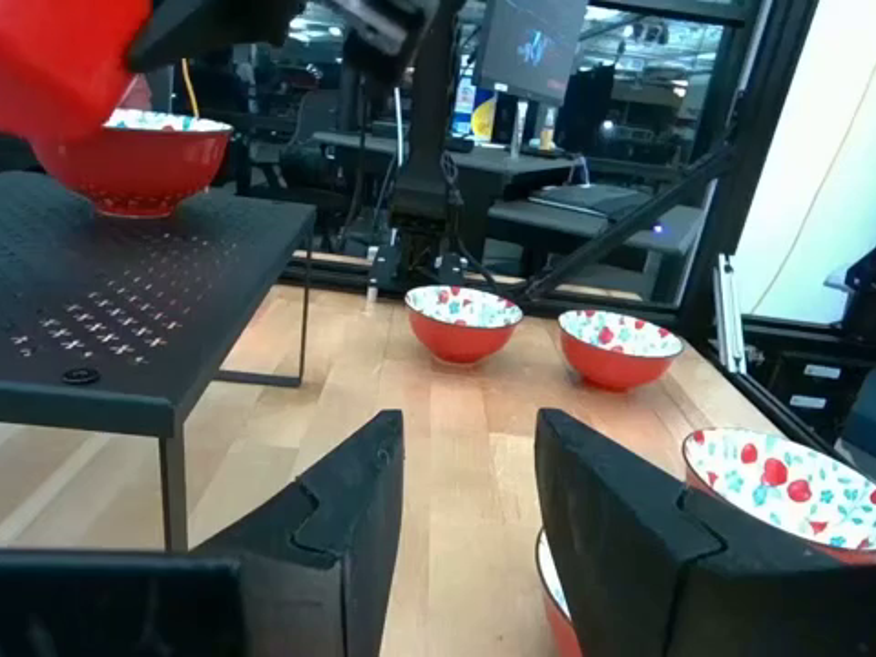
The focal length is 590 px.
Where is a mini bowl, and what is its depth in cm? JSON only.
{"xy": [617, 364], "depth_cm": 53.6}
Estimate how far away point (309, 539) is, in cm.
6.1
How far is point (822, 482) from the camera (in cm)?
35.4
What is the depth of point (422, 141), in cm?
66.8
